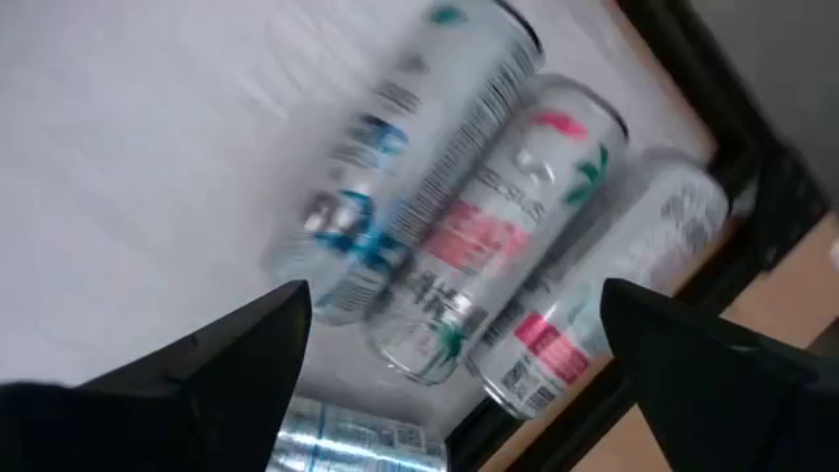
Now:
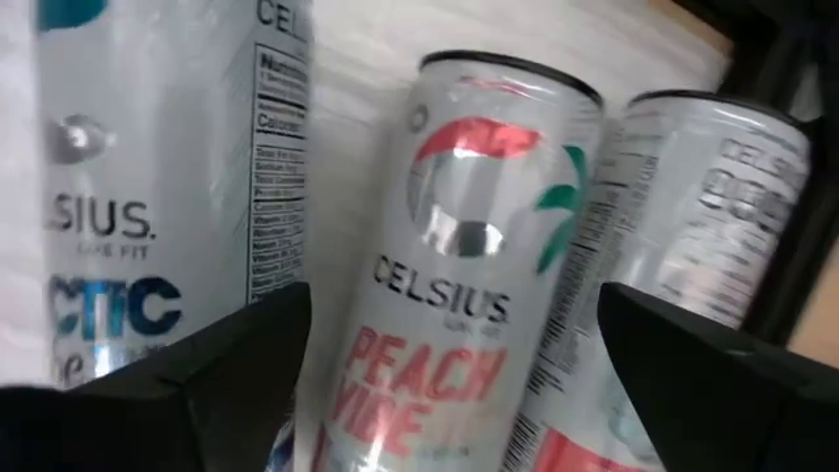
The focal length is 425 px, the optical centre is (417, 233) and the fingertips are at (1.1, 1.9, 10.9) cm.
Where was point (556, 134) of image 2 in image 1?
[599, 138]
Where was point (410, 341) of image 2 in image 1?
[484, 211]
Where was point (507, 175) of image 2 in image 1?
[568, 147]
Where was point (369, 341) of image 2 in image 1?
[460, 205]
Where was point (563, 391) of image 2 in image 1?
[548, 292]
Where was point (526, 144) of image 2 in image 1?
[583, 136]
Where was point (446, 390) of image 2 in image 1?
[494, 243]
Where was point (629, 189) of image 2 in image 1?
[627, 199]
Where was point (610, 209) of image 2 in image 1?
[612, 203]
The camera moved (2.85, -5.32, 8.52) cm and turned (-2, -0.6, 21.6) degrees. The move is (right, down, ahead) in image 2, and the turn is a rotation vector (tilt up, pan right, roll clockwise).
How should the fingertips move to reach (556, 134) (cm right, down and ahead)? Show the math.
In image 1: (599, 138)
Lens distortion: small
Without the rotation = (599, 138) rotated by (2, 0.6, -21.6) degrees = (555, 60)
Disparity in y = 60 - 134 = -74 px
Pixels from centre = 60 - 233 = -173 px
Depth = (focal length * move down - pixels from centre * move ahead) / disparity = (425 * (-5.32) - (-173) * 8.52) / (-74) = (-2261 - (-1473.96)) / (-74) = -787.04 / (-74) = 10.6 cm
Right of the camera = (x - centre x) * depth / focal length = (556 - 417) * 10.6 / 425 = 3.5 cm
Down from the camera = (y - centre y) * depth / focal length = (134 - 233) * 10.6 / 425 = -2.5 cm
From the fingertips = (right, down, depth) - fingertips = (3.5, -2.5, 10.6) - (1.1, 1.9, 10.9) = (2.4, -4.4, -0.3) cm
Between the fingers? no
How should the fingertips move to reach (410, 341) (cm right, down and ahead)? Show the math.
In image 1: (484, 211)
Lens distortion: small
Without the rotation = (484, 211) rotated by (2, 0.6, -21.6) degrees = (473, 172)
Disparity in y = 172 - 341 = -169 px
Pixels from centre = 172 - 233 = -61 px
Depth = (focal length * move down - pixels from centre * move ahead) / disparity = (425 * (-5.32) - (-61) * 8.52) / (-169) = (-2261 - (-519.72)) / (-169) = -1741.28 / (-169) = 10.3 cm
Right of the camera = (x - centre x) * depth / focal length = (410 - 417) * 10.3 / 425 = -0.2 cm
Down from the camera = (y - centre y) * depth / focal length = (341 - 233) * 10.3 / 425 = 2.6 cm
From the fingertips = (right, down, depth) - fingertips = (-0.2, 2.6, 10.3) - (1.1, 1.9, 10.9) = (-1.3, 0.7, -0.6) cm
Between the fingers? yes
